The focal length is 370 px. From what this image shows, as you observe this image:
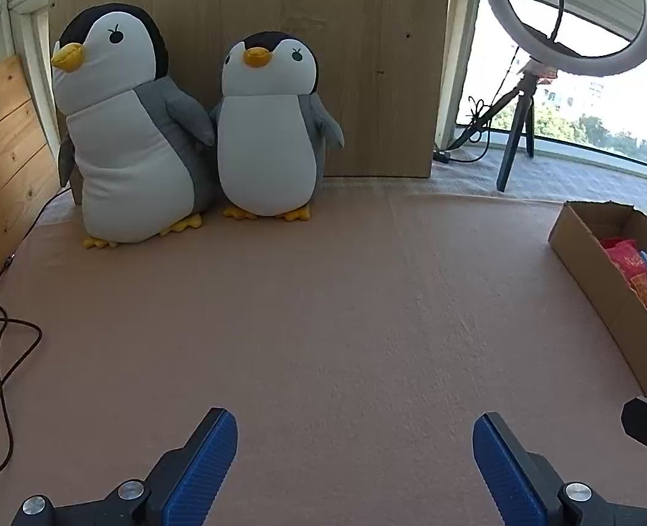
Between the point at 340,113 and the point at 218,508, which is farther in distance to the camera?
the point at 340,113

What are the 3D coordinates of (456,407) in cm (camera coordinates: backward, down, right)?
(-26.6, 11.3, 10.5)

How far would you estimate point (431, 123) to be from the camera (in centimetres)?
48.1

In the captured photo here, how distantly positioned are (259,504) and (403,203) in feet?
1.251

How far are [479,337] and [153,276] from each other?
33.6 centimetres

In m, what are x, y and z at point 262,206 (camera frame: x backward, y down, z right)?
(-0.419, -0.064, -0.069)

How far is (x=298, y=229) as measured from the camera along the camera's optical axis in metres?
0.428

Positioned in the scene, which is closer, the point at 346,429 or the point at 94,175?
the point at 346,429

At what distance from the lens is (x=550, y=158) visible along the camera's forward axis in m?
0.634

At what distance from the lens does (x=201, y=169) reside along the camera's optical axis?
41.6cm

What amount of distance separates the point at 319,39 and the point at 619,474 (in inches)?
22.36

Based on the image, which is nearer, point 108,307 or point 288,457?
point 288,457

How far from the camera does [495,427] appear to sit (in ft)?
0.301

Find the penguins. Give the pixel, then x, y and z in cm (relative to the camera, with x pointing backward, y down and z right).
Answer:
[196, 129], at (-38.8, -15.3, -14.4)

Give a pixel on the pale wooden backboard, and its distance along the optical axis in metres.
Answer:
(257, 20), 0.395 metres

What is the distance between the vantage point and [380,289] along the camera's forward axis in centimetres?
36.0

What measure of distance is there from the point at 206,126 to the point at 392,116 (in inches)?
9.54

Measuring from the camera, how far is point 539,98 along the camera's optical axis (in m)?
0.600

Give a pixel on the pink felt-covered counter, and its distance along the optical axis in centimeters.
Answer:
[354,324], 32.9 centimeters

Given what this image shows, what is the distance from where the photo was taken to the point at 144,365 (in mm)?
294
